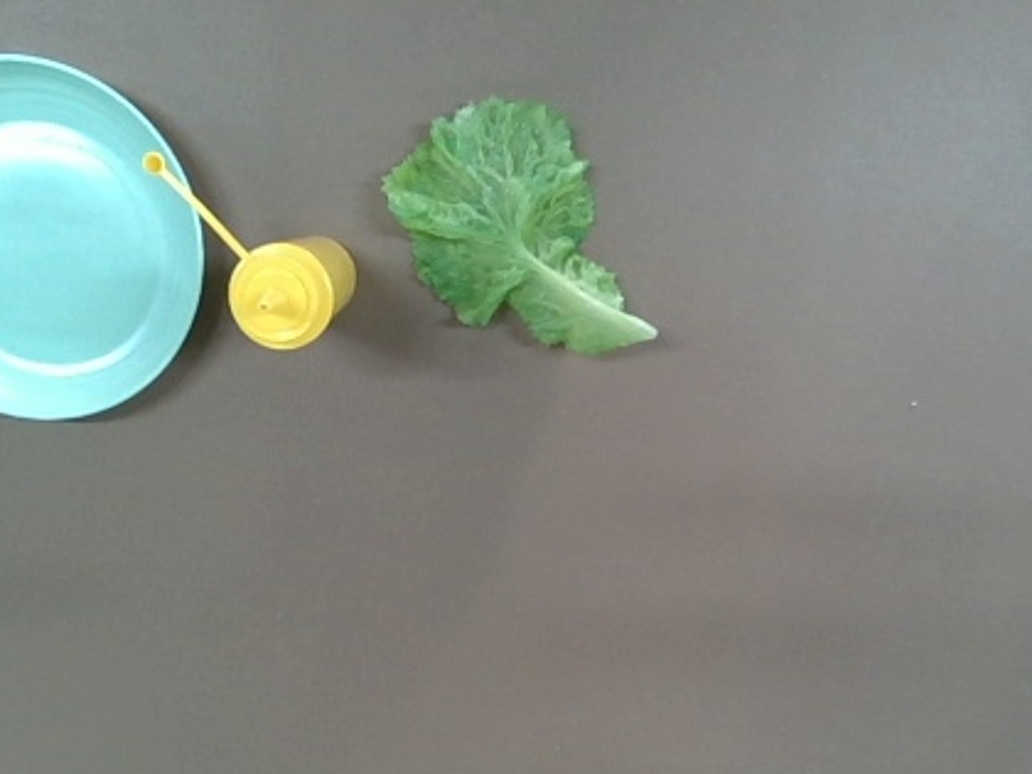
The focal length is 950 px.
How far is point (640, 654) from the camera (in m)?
0.640
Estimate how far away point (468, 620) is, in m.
0.631
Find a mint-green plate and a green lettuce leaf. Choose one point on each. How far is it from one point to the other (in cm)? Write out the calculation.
Mint-green plate: pixel (28, 266), depth ≈ 55.6 cm
Green lettuce leaf: pixel (492, 197), depth ≈ 53.5 cm
Gap across the image ≈ 27.4 cm
Depth gap = 55.6 − 53.5 = 2.1 cm
Distance = √(gap across the image² + depth gap²) = √(27.4² + 2.1²) = 27.5 cm
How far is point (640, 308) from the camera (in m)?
0.575
